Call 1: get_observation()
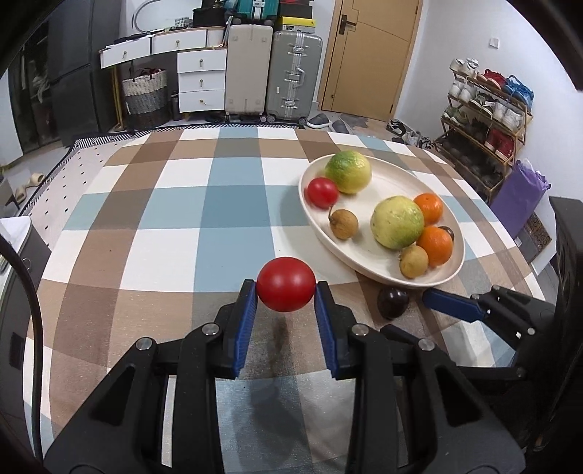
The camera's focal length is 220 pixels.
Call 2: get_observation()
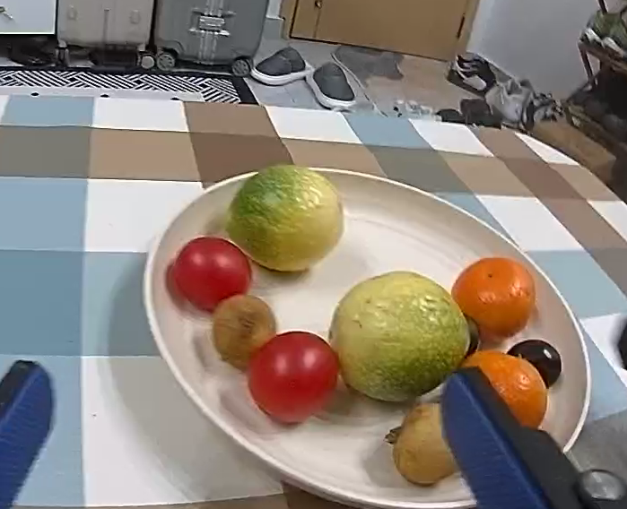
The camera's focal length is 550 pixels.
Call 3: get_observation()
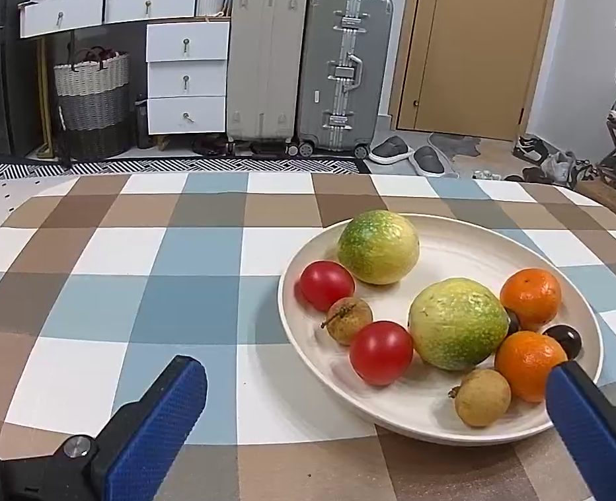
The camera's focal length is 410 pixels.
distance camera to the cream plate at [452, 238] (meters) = 0.30
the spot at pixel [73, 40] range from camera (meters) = 1.60
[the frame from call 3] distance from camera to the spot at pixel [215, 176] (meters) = 0.41
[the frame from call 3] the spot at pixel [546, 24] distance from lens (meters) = 1.84
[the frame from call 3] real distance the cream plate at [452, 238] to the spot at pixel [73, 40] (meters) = 2.12
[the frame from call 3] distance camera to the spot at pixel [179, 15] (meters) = 1.35
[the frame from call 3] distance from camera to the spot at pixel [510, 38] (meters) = 1.91
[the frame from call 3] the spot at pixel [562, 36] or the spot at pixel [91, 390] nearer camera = spot at pixel [91, 390]
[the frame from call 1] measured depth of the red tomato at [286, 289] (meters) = 0.11
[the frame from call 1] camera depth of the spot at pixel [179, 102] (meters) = 1.30
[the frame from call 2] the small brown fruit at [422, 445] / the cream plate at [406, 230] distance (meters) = 0.15
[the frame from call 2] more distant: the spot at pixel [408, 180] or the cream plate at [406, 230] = spot at pixel [408, 180]
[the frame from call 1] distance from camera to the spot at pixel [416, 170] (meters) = 0.35
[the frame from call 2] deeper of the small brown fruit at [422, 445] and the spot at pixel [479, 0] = spot at pixel [479, 0]
